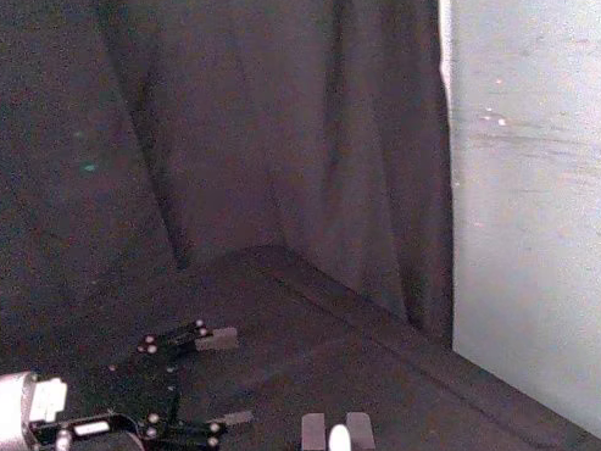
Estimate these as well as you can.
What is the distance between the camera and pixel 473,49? ~74 cm.
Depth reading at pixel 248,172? ~82 cm.
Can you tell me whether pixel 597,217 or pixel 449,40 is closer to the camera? Pixel 597,217.
